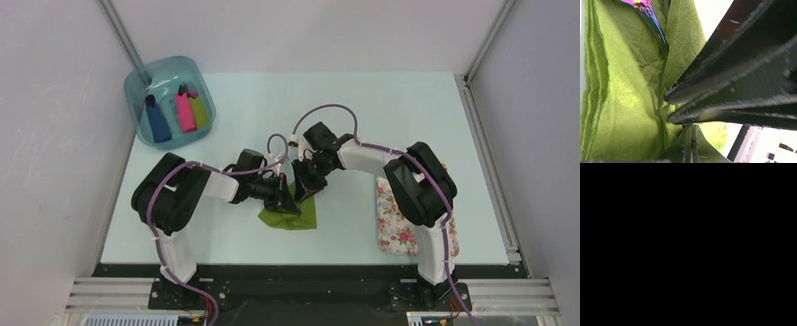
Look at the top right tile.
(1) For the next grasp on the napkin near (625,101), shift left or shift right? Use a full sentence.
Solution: To center on the napkin near (625,101), the arm must translate left.
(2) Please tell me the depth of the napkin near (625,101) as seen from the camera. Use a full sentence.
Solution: The camera is separated from the napkin near (625,101) by 3.3 inches.
